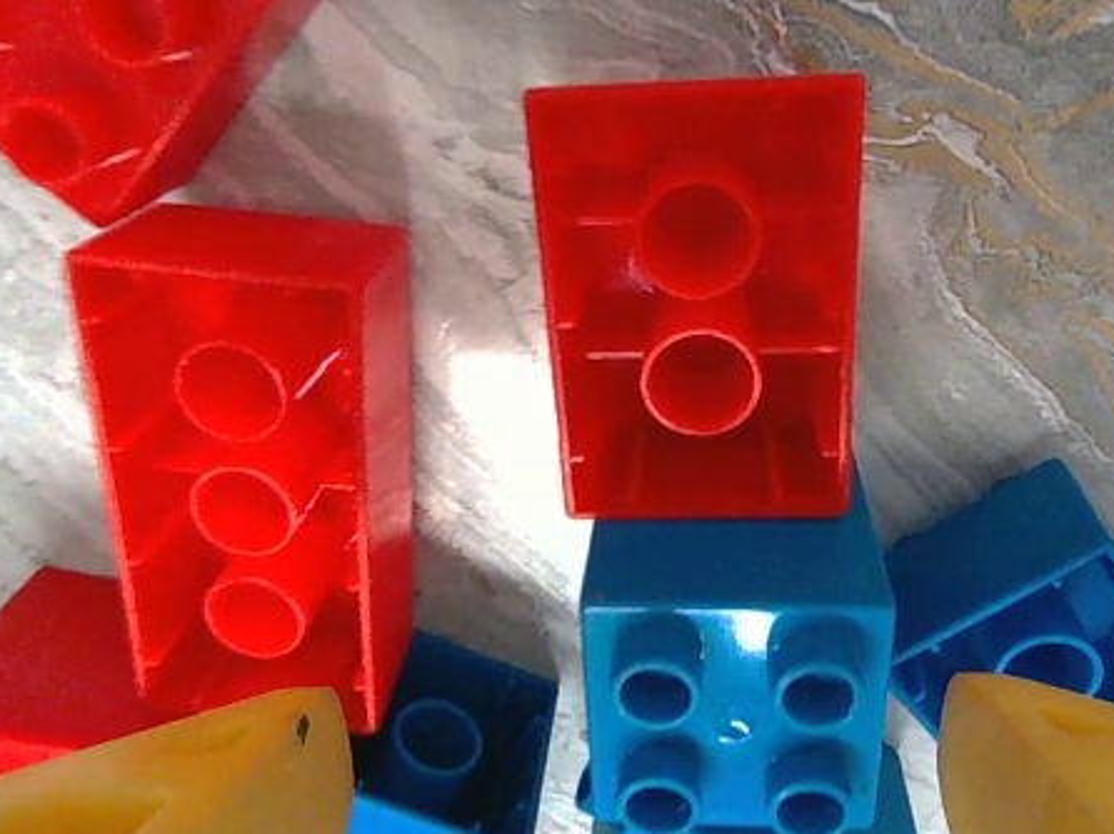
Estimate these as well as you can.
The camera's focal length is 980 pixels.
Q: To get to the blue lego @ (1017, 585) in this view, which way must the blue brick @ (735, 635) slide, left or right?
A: right
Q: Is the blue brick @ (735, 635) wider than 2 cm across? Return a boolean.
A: true
